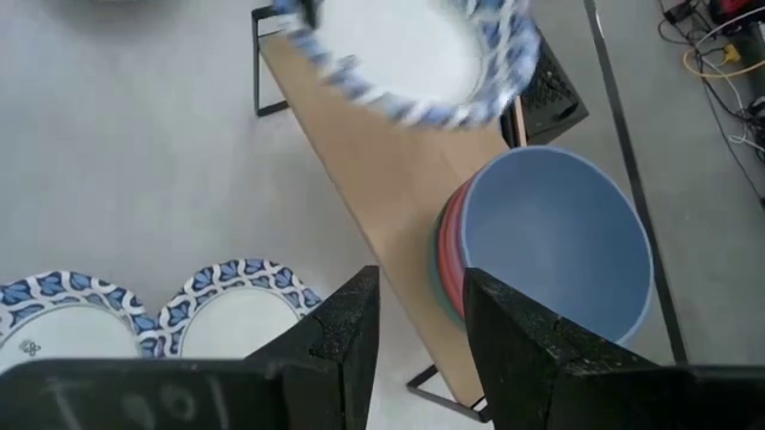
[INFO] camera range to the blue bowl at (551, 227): 317 millimetres
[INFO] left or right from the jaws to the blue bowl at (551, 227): right
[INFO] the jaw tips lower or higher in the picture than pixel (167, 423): higher
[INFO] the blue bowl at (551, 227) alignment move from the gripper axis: right: 123 millimetres / down: 64 millimetres
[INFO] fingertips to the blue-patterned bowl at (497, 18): 253 millimetres
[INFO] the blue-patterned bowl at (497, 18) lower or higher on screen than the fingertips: higher
